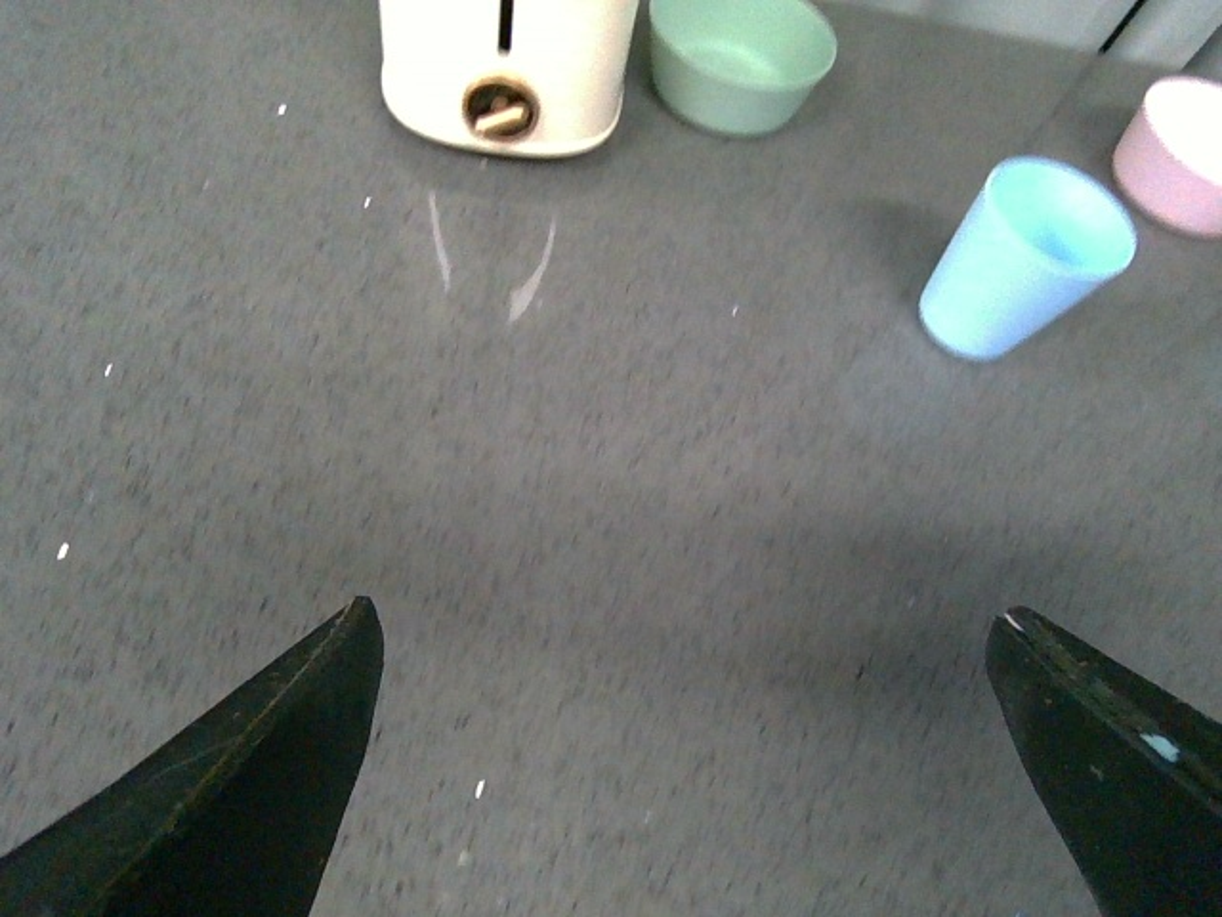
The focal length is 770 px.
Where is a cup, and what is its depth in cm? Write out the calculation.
Location: (1045, 234)
Edge pixels: (958, 227), (1079, 300)
Size in pixels = √((1079 − 958)² + (300 − 227)²) = 141 px
Real size ≈ 6.6 cm
Depth = focal length × real size ÷ size in pixels = 770 × 6.6 ÷ 141 = 36.0 cm
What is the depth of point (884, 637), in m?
0.33
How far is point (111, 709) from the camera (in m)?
0.26
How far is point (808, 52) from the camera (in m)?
0.48
